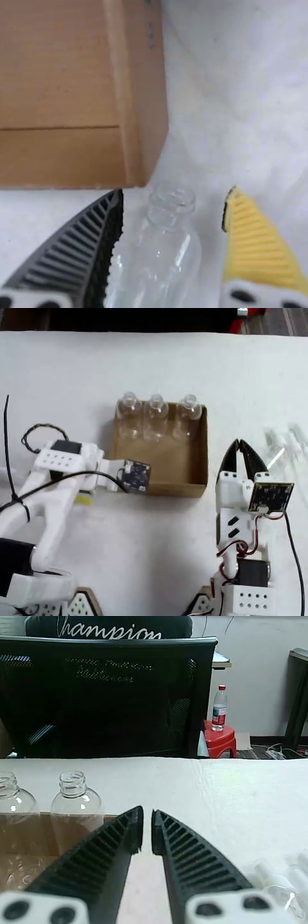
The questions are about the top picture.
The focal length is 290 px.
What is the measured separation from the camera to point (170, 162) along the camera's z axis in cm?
14.7

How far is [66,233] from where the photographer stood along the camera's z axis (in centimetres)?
10.2

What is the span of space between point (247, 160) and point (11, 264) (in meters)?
0.169

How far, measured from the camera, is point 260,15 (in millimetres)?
117

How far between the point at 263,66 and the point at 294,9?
2.3 cm

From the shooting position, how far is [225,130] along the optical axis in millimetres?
136

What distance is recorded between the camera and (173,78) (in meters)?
0.132

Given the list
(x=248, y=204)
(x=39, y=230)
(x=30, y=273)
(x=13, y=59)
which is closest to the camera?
(x=30, y=273)

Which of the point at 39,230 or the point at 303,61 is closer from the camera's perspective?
the point at 303,61

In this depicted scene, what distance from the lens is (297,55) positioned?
0.117 metres

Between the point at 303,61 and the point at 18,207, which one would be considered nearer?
the point at 303,61

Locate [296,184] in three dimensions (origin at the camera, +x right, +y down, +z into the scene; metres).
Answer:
(0.067, 0.015, 0.139)

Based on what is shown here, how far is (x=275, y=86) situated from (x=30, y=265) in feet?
0.375

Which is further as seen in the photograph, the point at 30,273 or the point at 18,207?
the point at 18,207

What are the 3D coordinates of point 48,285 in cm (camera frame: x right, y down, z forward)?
(-3.0, 3.8, 8.3)

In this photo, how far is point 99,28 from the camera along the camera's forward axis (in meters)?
0.129

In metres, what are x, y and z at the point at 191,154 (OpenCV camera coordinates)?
(0.019, 0.000, 0.144)

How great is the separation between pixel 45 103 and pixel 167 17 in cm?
7.3

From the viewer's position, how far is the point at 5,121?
0.507ft

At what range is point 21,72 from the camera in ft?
0.469

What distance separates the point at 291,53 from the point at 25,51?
0.119 metres

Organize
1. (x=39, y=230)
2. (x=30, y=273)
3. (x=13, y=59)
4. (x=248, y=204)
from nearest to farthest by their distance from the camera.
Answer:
(x=30, y=273)
(x=248, y=204)
(x=13, y=59)
(x=39, y=230)
